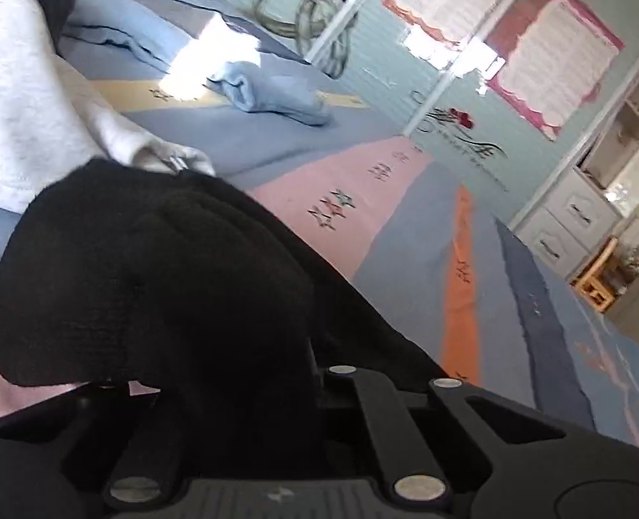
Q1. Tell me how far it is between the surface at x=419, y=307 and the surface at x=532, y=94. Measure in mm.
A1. about 1996 mm

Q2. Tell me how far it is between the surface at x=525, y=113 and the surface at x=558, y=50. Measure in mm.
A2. about 345 mm

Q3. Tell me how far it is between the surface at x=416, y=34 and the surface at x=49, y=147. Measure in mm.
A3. about 2165 mm

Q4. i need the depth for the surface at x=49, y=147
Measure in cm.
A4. about 20.7 cm

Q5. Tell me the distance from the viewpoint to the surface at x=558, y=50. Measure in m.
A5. about 1.885 m

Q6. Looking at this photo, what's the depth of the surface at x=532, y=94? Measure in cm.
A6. about 199.9 cm

